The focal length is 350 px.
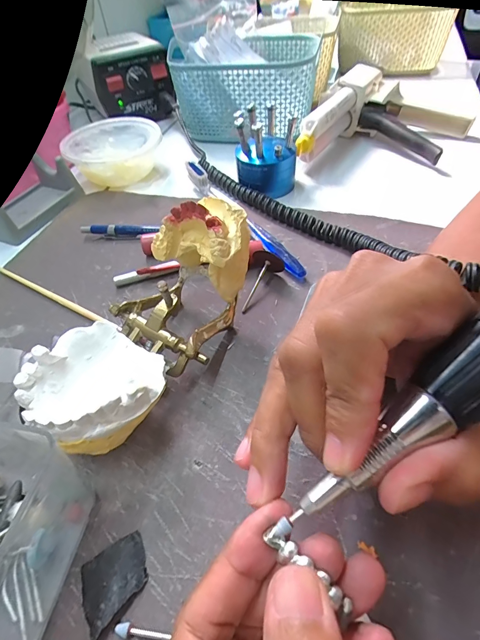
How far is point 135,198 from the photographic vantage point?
0.362 metres

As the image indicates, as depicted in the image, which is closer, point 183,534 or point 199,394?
point 183,534

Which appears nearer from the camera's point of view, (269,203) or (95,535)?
(95,535)

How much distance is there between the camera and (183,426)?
0.195 metres

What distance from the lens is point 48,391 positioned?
174 millimetres

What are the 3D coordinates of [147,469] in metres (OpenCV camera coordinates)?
(-0.048, 0.078, 0.182)

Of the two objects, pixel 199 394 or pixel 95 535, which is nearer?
pixel 95 535

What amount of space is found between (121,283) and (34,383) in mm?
118

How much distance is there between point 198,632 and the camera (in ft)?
0.338

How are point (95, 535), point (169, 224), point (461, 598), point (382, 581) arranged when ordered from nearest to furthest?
point (382, 581)
point (461, 598)
point (95, 535)
point (169, 224)

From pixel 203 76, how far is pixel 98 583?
437 millimetres

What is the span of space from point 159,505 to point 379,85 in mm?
456

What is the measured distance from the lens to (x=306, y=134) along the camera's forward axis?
1.120ft

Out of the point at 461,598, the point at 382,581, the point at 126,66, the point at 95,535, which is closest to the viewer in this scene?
the point at 382,581

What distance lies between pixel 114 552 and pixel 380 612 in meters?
0.115

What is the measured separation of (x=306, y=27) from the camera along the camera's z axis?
0.491 meters

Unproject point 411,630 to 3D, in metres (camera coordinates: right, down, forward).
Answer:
(0.067, 0.121, 0.136)

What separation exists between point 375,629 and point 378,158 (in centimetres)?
43.1

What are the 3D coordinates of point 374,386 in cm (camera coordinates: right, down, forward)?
(3.8, 1.9, 10.0)

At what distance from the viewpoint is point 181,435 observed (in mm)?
192

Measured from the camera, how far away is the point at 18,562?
0.501 ft

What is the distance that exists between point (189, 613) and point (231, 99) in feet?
1.427

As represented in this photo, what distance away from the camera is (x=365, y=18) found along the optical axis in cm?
50.5
